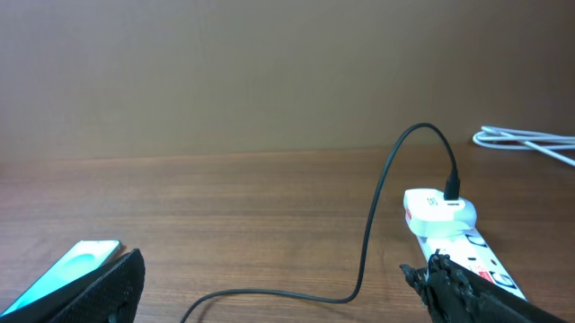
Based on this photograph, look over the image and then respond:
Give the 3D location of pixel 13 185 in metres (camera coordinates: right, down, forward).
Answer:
(-0.573, 0.052, 0.611)

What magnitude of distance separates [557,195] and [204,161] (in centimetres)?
61.3

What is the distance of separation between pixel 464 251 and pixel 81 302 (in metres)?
0.336

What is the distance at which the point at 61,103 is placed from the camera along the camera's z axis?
0.646 metres

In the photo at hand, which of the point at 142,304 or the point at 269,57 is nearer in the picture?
the point at 142,304

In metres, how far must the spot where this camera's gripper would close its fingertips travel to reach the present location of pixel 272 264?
0.262

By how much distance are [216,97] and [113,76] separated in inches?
8.66

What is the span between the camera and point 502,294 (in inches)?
2.61

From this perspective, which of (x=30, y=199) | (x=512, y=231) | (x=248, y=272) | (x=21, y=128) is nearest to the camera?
(x=248, y=272)

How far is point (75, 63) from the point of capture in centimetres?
60.2

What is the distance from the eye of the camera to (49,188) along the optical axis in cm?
57.8

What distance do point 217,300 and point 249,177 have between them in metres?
0.273

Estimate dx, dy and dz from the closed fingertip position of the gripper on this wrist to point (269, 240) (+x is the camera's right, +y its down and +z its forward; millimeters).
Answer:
(-19, 70, 284)

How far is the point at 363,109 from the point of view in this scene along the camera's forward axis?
600 millimetres

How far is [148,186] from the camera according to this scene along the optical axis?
0.551m

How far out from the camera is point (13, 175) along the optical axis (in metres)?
0.655

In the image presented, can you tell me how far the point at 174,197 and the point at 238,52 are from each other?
30.0cm

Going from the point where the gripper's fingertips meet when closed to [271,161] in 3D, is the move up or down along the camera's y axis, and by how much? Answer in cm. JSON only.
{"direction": "up", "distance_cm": 3.2}

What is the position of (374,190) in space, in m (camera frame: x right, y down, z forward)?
(0.146, 0.049, 0.475)

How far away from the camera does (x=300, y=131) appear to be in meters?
0.631

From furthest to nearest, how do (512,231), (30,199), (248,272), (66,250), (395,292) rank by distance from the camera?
(30,199) → (66,250) → (512,231) → (248,272) → (395,292)

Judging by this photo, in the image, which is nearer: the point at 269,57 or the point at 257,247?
the point at 257,247

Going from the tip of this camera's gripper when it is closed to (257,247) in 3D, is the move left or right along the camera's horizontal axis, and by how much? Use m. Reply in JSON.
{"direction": "left", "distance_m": 0.035}

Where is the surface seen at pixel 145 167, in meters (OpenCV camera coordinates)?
(-0.301, 0.015, 0.630)

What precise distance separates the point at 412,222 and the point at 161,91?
1.775 ft

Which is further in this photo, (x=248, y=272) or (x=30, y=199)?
(x=30, y=199)

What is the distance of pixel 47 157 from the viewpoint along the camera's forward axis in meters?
0.714
